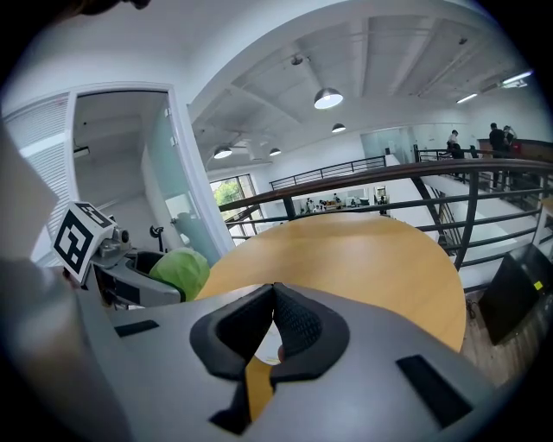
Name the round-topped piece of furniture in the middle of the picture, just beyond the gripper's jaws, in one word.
Table
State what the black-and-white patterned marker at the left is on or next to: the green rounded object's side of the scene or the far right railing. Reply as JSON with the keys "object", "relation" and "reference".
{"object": "black-and-white patterned marker", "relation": "next to", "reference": "green rounded object"}
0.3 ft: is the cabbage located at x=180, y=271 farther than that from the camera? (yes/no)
Yes
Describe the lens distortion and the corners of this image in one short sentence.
The view is bent by a wide fisheye lens, and the corners are dark.
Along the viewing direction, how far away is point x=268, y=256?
1.9 ft, roughly.
